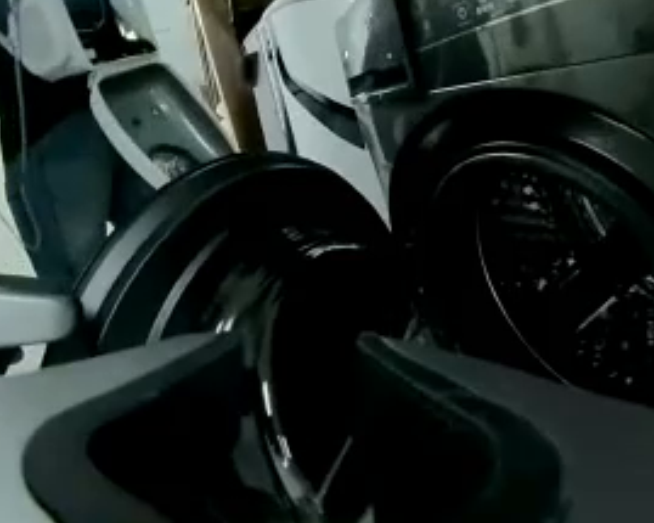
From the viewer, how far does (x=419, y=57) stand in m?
0.32

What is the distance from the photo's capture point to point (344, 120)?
2.647 ft

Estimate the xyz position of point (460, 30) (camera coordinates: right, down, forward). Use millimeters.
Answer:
(116, -185, 254)

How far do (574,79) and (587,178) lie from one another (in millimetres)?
73

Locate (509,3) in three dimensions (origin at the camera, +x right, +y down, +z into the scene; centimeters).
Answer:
(13.4, -17.3, 20.2)

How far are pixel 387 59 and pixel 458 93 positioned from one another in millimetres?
118

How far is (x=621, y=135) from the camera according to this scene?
0.18 m

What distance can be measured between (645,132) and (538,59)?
8.7 cm

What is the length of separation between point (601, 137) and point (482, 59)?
0.11 metres

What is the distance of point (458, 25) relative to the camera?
0.834ft

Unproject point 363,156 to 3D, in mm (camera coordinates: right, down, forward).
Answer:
(86, -235, 812)

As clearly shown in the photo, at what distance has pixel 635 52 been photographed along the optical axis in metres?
0.15

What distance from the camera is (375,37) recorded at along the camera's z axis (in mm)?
368

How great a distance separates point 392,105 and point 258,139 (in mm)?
1493

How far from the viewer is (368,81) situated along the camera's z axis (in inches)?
17.19

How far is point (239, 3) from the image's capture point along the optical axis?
1.45 metres

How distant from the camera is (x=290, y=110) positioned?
940 mm
